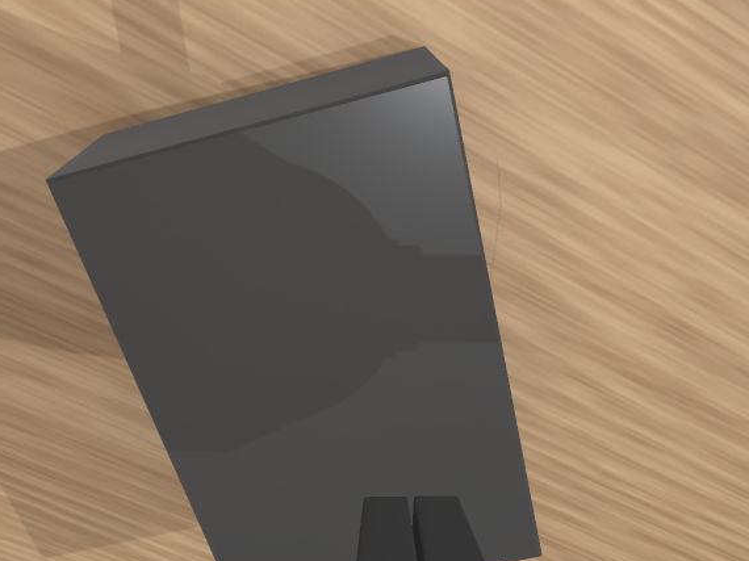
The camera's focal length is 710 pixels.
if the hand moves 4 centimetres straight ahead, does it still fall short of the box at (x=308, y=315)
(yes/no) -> yes
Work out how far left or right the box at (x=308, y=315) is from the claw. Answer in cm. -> 1.4 centimetres left to line up with the box at (x=308, y=315).
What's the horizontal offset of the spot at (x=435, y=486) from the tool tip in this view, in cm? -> That's 1.7 centimetres right.
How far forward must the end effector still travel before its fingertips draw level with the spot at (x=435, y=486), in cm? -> The spot at (x=435, y=486) is 6.9 centimetres ahead.
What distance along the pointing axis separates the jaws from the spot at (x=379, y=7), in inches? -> Estimated 4.5 inches.
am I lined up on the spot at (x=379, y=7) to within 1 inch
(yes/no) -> no
